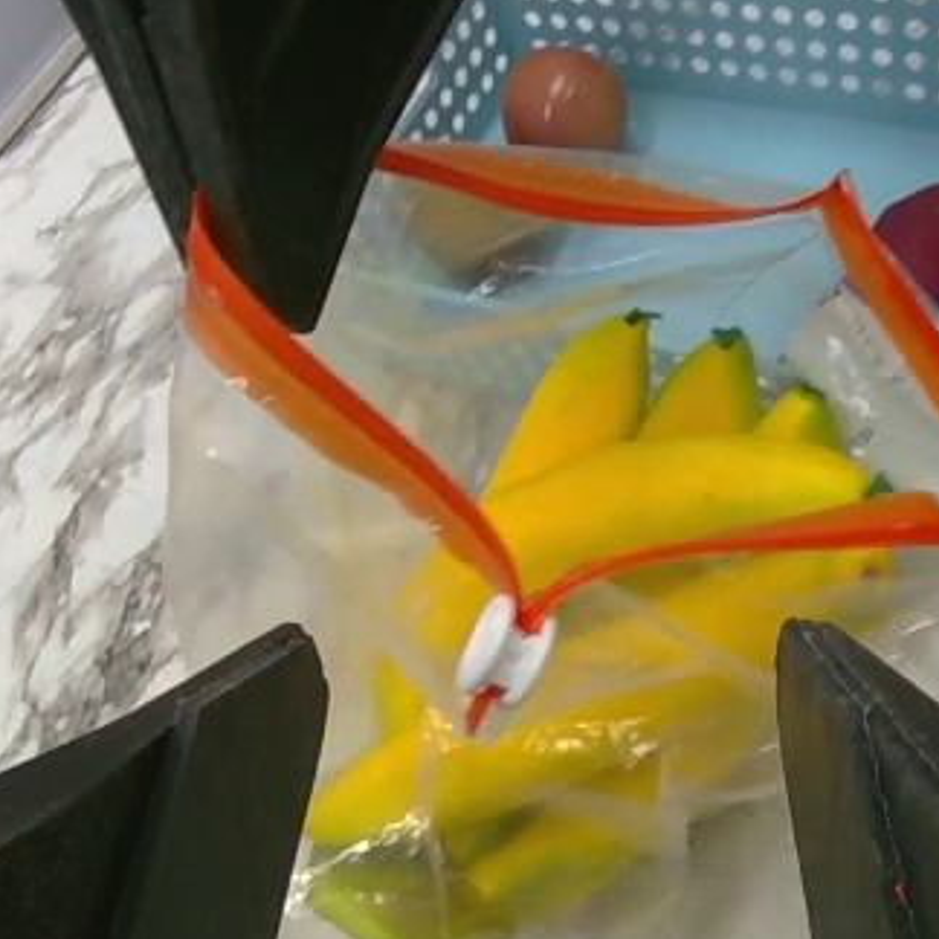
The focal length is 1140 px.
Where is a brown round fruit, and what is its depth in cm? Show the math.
Location: (563, 94)
Endpoints: (502, 98), (624, 98)
Size in pixels = 624 − 502 = 122 px
Actual size ≈ 5.4 cm
Distance from the camera = focal length × actual size / size in pixels = 1140 × 5.4 / 122 = 50.5 cm
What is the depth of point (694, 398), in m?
0.283
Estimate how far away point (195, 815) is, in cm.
10.0
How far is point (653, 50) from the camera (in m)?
0.540
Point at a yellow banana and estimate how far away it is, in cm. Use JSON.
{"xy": [711, 392], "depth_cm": 28.2}
